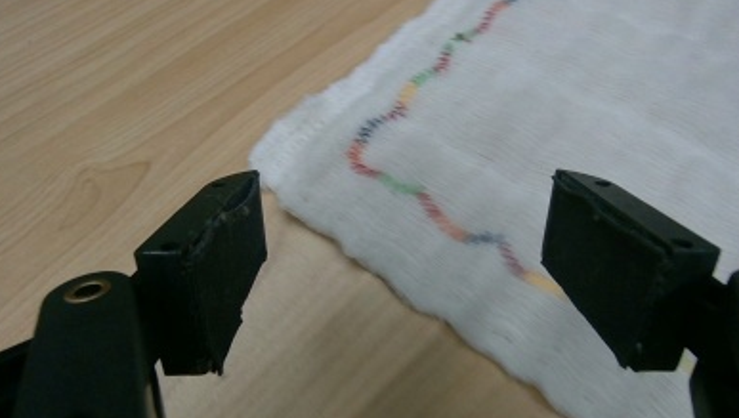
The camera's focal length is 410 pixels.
How far from the camera would you say point [283, 212] is? Tell me briefly.

Looks like 14.6 cm.

How long would a straight line from point [281, 317] to point [346, 409] be? Tell me briefly.

Estimated: 3.3 cm.

Is point [346, 409] nearer the camera than point [63, 292], or is it the reverse? Tell me briefly.

Point [63, 292].

Is the distance from the camera to point [527, 252] greater than the distance to point [613, 54]?

no

distance from camera to point [564, 41]? Tell me briefly.

17.5 cm from the camera.

So how far away from us is point [281, 317] in this picture? Tell me briefly.

Depth: 12.9 cm.

